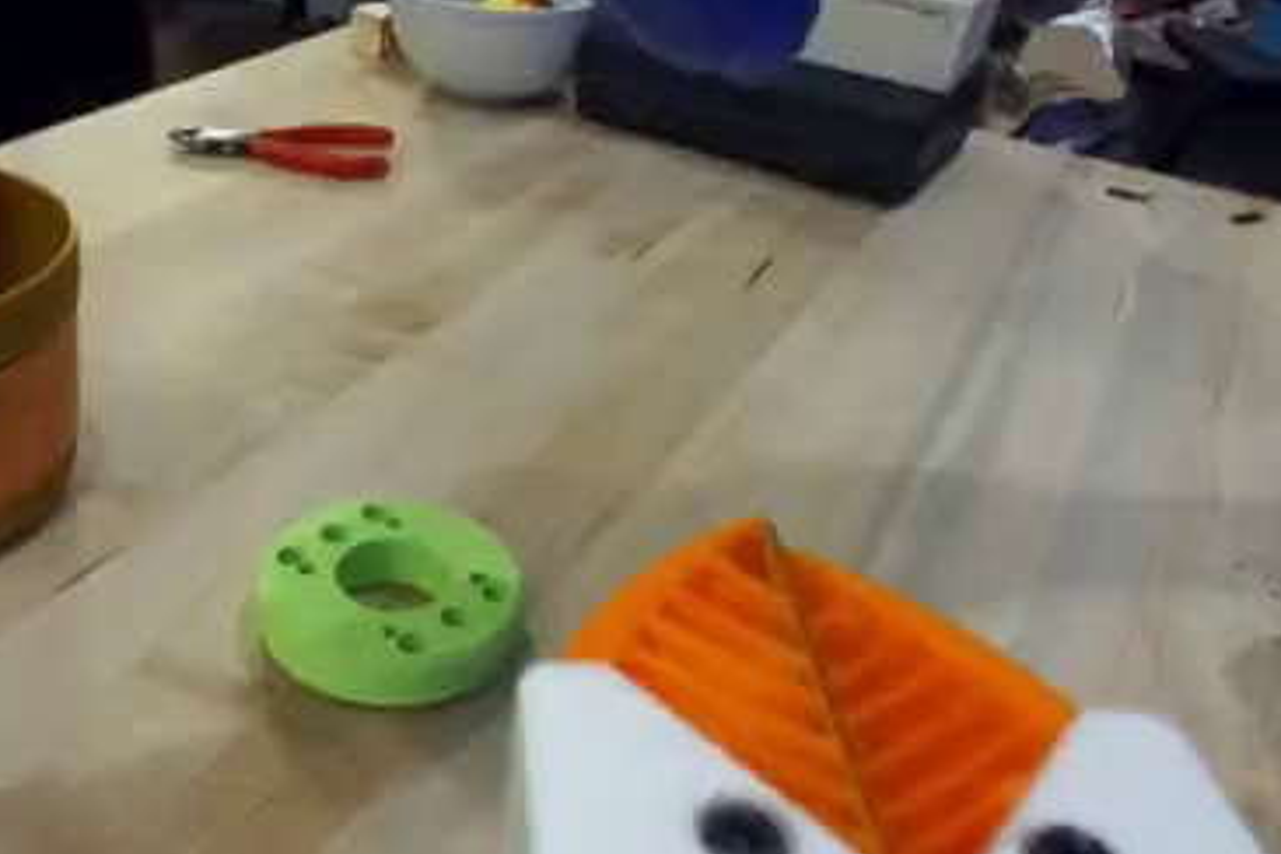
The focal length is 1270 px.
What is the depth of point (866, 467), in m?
0.534
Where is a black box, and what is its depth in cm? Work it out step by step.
Location: (820, 117)
Edge pixels: (575, 92), (960, 142)
Apparent size = sqrt((960 - 575)^2 + (142 - 92)^2) = 388 px
True size ≈ 24.7 cm
Distance = focal length * true size / apparent size = 1270 * 24.7 / 388 = 80.8 cm
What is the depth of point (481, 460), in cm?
51.5
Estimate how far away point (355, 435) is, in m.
0.522
